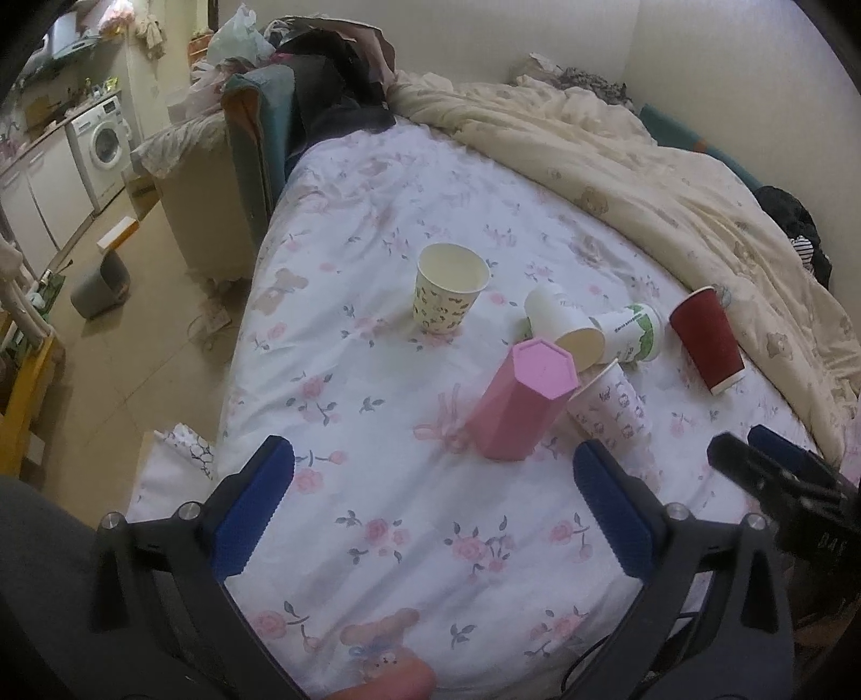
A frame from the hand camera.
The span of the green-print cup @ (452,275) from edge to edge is 56 mm.
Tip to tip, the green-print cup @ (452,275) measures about 88 mm.
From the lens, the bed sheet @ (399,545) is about 200 mm away.
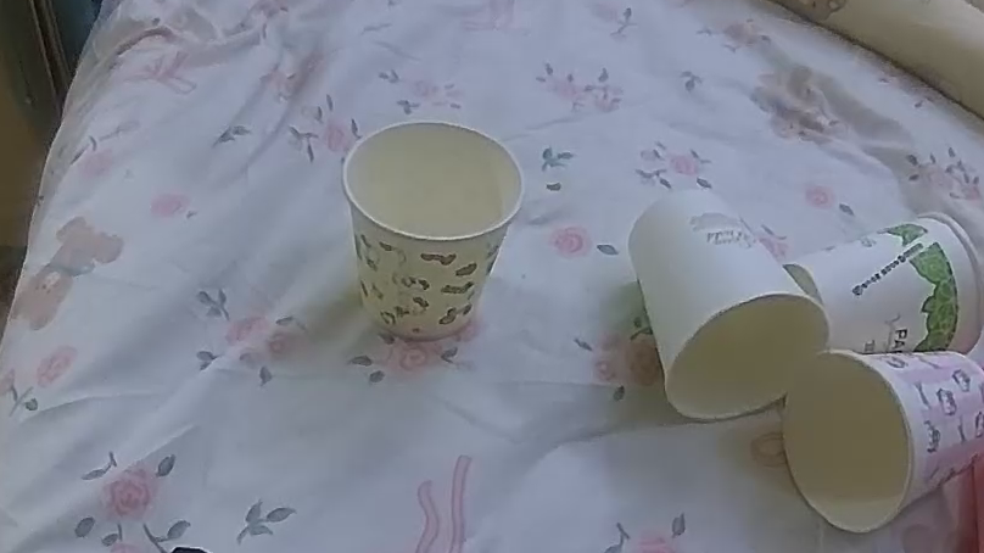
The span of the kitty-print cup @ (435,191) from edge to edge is 61 mm.
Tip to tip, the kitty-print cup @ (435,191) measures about 89 mm.
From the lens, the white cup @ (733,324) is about 269 mm away.
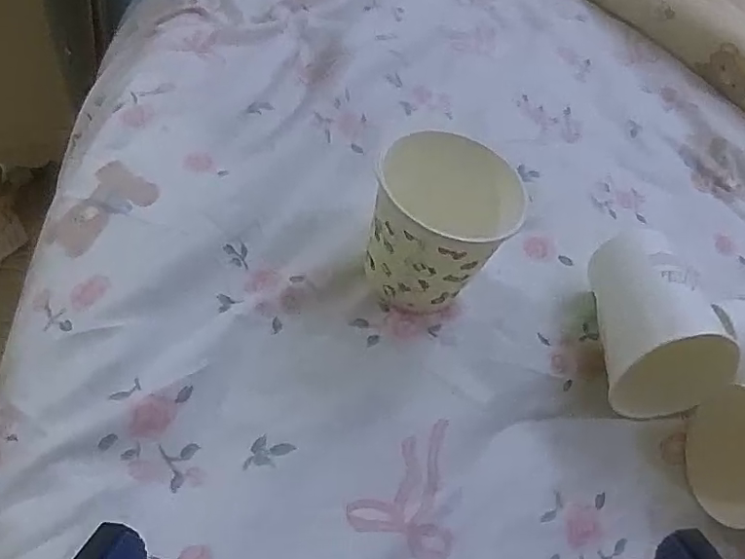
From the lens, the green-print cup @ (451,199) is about 258 mm away.
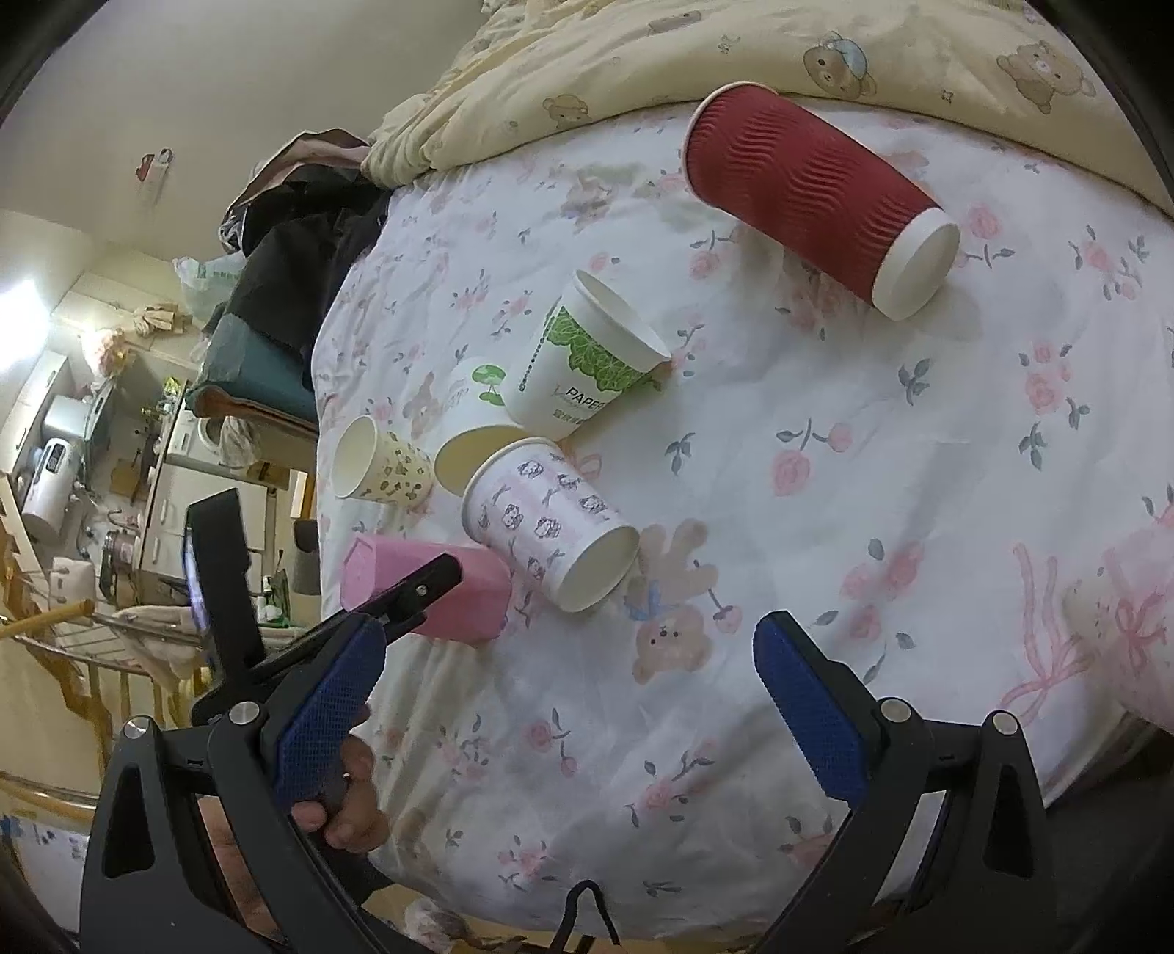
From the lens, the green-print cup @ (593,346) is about 215 mm away.
